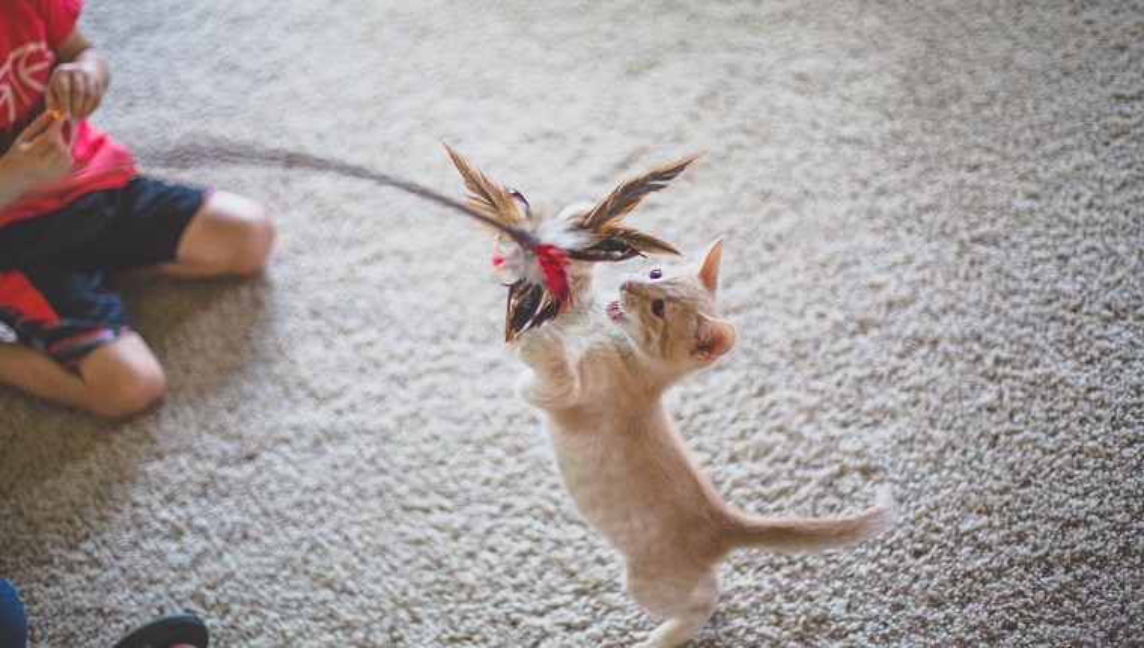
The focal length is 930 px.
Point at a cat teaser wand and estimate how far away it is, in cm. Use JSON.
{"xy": [498, 210], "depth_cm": 77.4}
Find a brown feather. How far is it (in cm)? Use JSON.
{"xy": [634, 193], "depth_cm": 76.9}
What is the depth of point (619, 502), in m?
0.909
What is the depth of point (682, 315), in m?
0.847
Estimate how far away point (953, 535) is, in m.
1.094
